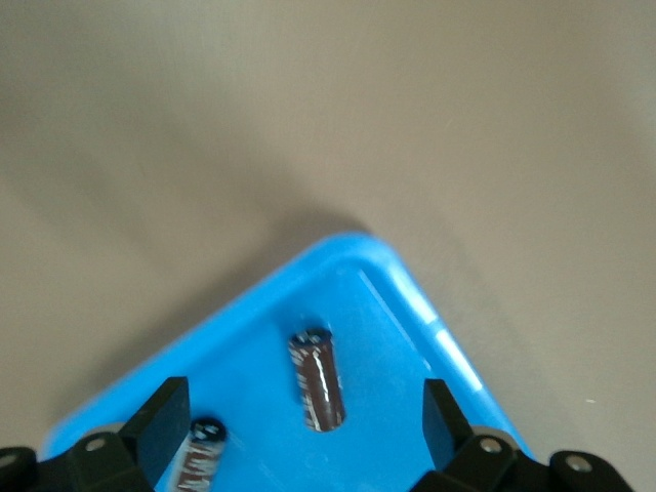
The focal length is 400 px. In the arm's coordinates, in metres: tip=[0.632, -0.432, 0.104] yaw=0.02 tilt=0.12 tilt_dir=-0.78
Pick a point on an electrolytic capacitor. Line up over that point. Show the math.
Electrolytic capacitor: at (311, 345)
Going straight down, the gripper lands at: (302, 317)
Offset right in the image ~ 0.005 m
Offset up in the image ~ -0.011 m
Image right, in the arm's axes = (cos(yaw), sin(yaw)) = (cos(0.02), sin(0.02)) = (1.000, 0.020)
Image up, in the arm's axes = (-sin(yaw), cos(yaw)) = (-0.020, 1.000)
Move = offset right * image right + offset up * image up = 0.005 * (1.000, 0.020) + (-0.011) * (-0.020, 1.000) = (0.005, -0.011) m
Target = tip + move = (0.632, -0.432) + (0.005, -0.011) = (0.637, -0.443) m
Length of the move = sqrt(0.005**2 + (-0.011)**2) = 0.012 m
Already lined up (within 0.02 m)? 0.012 < 0.02, so yes
